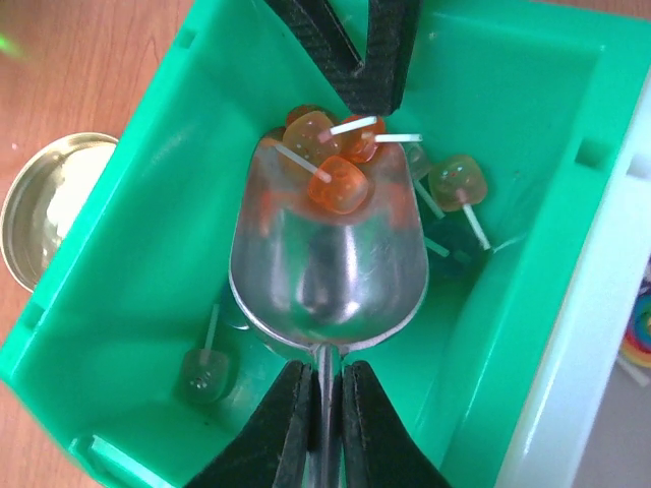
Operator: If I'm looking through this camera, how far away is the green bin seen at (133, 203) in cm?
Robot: Approx. 11.5 cm
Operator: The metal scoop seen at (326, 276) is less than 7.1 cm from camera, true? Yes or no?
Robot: No
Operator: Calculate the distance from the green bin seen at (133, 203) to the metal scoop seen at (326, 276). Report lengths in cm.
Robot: Approx. 6.1 cm
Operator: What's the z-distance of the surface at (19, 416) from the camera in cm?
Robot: Approx. 18.9 cm
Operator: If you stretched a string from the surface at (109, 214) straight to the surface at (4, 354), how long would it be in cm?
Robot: Approx. 4.6 cm
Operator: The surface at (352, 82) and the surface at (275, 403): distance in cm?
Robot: Approx. 8.8 cm
